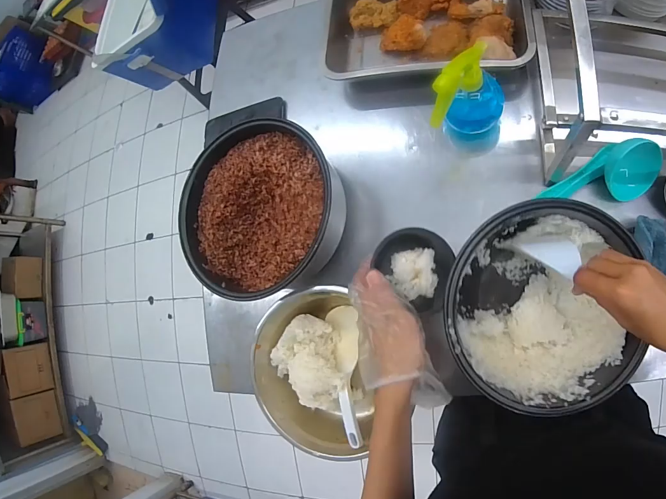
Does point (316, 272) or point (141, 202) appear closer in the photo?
point (316, 272)

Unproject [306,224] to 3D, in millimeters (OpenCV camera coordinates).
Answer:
(-33, -31, 478)

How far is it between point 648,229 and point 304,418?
0.54 meters

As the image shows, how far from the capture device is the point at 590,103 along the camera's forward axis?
0.845 feet

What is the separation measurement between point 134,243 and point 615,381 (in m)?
2.06

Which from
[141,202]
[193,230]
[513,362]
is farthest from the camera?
[141,202]

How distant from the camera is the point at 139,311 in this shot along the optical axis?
186.2 cm

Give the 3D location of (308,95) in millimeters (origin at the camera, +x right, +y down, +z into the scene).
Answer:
(-51, -251, 607)

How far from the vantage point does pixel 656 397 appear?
911 millimetres

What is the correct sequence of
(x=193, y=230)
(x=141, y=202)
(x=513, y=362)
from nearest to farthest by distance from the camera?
(x=513, y=362) → (x=193, y=230) → (x=141, y=202)

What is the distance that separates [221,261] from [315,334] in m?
0.17

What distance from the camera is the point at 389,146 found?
1.840ft

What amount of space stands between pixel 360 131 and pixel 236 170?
0.633ft

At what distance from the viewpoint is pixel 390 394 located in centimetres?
33.9

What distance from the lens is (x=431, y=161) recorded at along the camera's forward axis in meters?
0.54

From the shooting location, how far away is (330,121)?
0.59 m

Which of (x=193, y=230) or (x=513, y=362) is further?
(x=193, y=230)

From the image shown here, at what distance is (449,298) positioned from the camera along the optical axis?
15.28 inches

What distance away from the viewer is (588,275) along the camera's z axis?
0.28 m

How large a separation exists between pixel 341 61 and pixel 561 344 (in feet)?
1.73

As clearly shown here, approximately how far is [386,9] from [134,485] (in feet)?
8.93

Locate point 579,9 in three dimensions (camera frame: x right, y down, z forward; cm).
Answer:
(19.3, -22.2, 24.4)
